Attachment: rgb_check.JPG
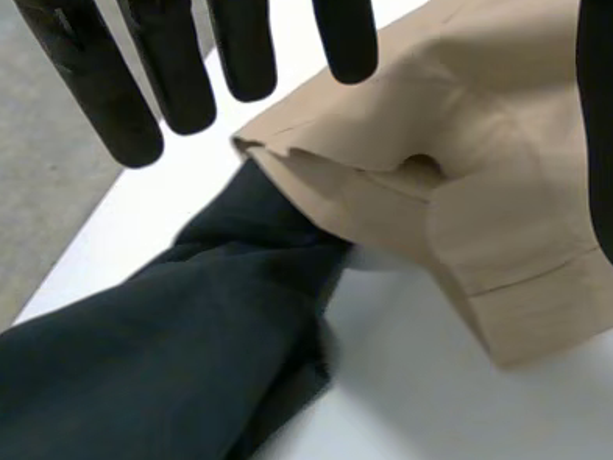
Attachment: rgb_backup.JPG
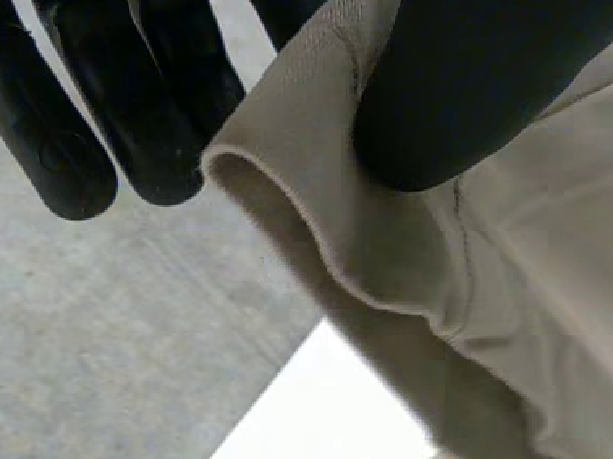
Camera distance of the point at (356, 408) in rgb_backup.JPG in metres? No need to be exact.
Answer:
The point at (356, 408) in rgb_backup.JPG sits about 0.67 m away.
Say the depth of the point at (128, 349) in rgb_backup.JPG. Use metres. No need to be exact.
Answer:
Close to 0.73 m.
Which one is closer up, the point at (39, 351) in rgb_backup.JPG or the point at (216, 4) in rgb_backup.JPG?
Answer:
That would be the point at (39, 351) in rgb_backup.JPG.
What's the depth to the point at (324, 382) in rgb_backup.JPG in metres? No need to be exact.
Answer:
That's 0.74 m.
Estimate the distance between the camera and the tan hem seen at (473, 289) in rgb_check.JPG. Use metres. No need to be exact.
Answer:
That's 0.21 m.
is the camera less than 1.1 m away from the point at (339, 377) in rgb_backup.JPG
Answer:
yes
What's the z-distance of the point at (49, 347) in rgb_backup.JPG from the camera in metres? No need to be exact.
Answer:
Maybe 0.69 m.
